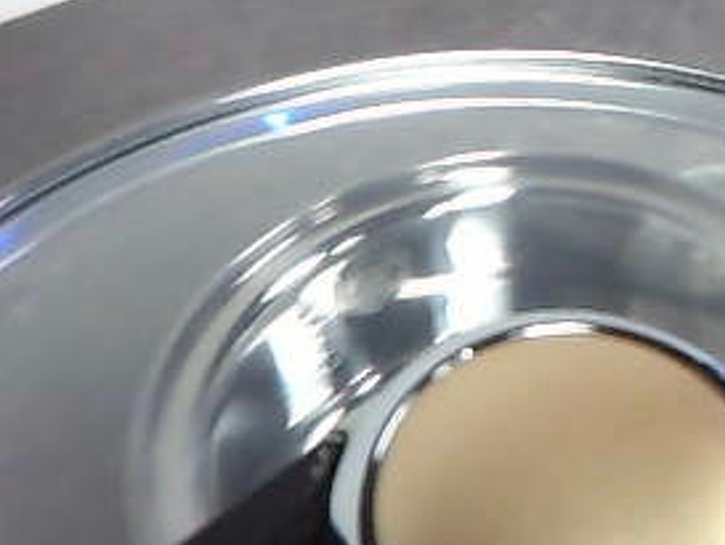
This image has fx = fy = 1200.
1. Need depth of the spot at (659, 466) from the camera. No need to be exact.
Close to 104 millimeters.
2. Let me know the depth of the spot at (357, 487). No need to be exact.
107 millimeters or so.
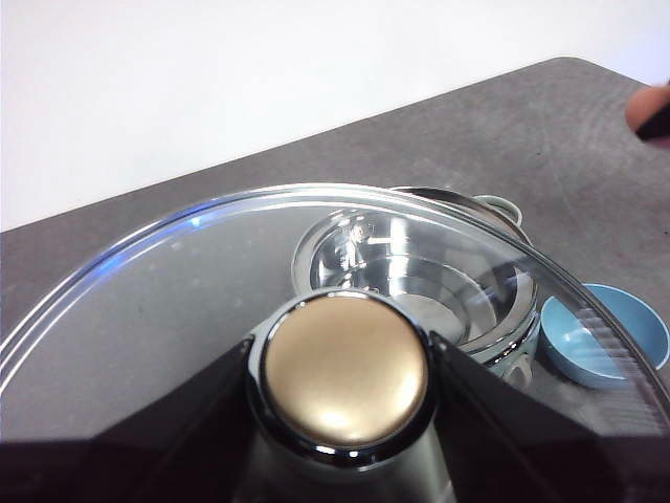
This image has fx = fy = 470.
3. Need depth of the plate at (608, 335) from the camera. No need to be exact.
Close to 170 millimeters.
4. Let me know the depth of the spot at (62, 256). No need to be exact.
722 millimeters or so.
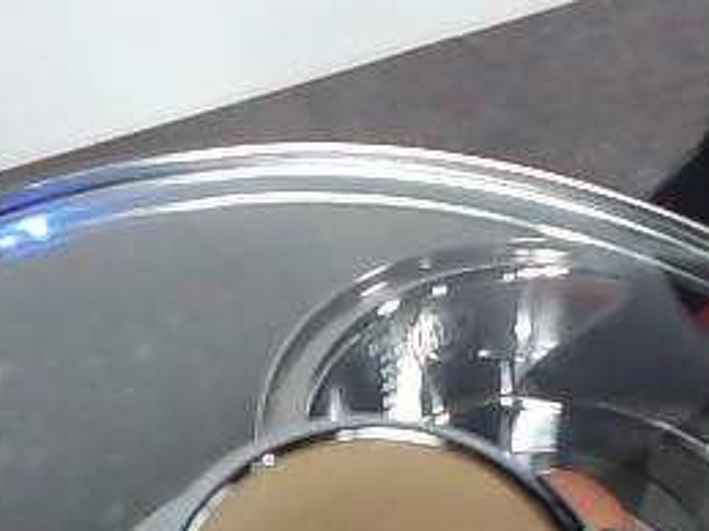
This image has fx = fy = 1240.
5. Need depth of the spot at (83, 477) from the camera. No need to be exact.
Close to 192 millimeters.
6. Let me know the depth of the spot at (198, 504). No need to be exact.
109 millimeters or so.
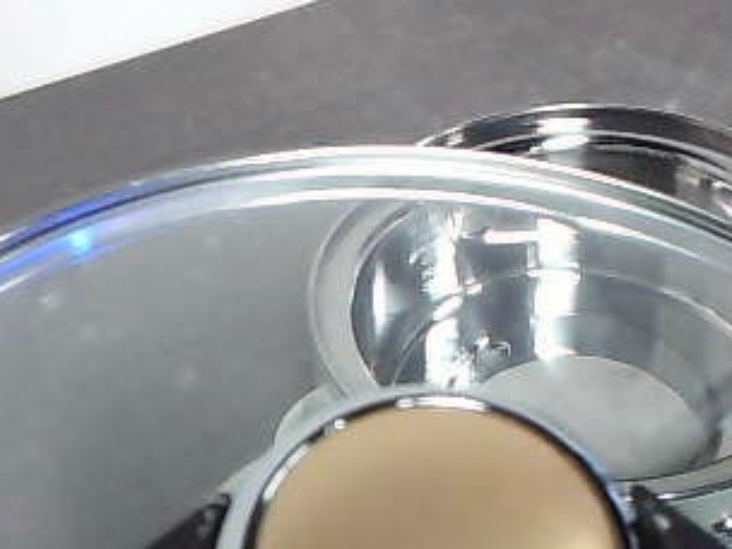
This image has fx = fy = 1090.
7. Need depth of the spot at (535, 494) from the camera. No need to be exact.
Close to 98 millimeters.
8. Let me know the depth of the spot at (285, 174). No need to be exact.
196 millimeters or so.
